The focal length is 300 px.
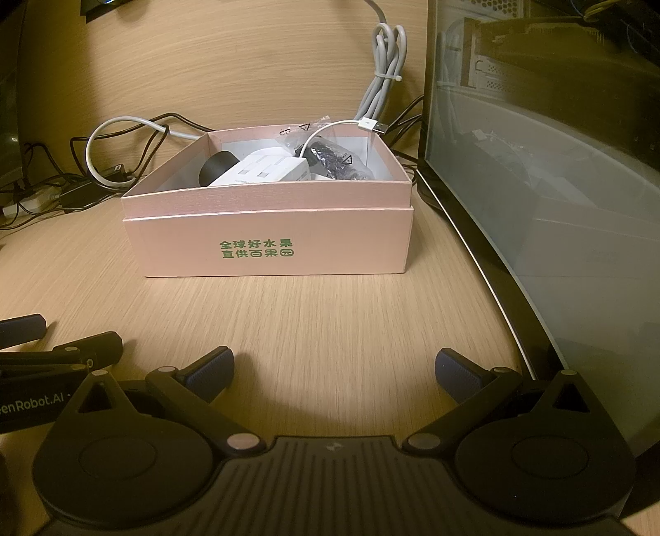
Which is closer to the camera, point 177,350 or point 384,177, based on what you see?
point 177,350

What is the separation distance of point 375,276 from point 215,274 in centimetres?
11.5

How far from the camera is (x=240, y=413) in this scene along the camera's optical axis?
0.439 feet

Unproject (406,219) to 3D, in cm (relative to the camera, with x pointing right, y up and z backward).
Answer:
(4.9, 3.7, -18.9)

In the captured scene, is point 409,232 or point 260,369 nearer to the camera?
point 260,369

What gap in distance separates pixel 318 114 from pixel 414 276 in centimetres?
27.6

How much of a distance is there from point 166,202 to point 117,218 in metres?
0.20

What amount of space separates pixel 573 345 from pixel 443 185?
19.9 centimetres

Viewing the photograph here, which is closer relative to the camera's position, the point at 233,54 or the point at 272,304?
the point at 272,304

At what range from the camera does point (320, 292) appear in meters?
0.20

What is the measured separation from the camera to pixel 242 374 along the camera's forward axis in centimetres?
15.2

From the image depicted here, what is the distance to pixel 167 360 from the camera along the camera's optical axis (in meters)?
0.15

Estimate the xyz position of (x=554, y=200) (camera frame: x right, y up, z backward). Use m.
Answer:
(0.105, 0.036, -0.112)

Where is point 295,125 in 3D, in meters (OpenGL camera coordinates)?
(-0.040, 0.177, -0.324)

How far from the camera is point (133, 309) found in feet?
0.61

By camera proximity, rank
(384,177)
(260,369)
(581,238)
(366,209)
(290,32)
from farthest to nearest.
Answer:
(290,32)
(384,177)
(366,209)
(260,369)
(581,238)

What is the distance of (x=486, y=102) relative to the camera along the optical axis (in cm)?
16.6

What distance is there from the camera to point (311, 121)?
374 mm

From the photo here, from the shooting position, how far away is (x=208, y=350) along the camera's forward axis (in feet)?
0.53

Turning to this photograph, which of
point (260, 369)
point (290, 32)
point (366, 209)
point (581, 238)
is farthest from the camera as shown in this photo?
point (290, 32)

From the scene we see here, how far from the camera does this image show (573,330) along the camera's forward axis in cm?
9.7

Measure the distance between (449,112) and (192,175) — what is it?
0.26m

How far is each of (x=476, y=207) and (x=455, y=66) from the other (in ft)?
0.47
